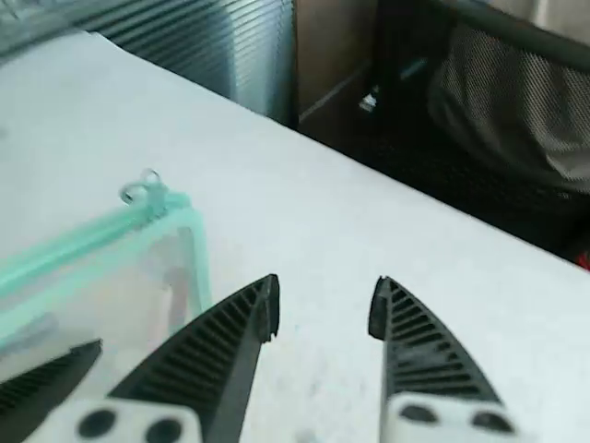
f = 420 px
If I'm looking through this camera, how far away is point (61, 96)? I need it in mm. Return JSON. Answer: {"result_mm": 545}
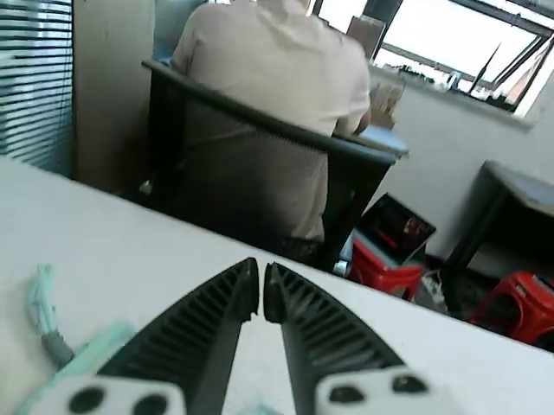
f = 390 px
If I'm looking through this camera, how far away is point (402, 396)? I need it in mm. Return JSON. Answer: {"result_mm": 73}
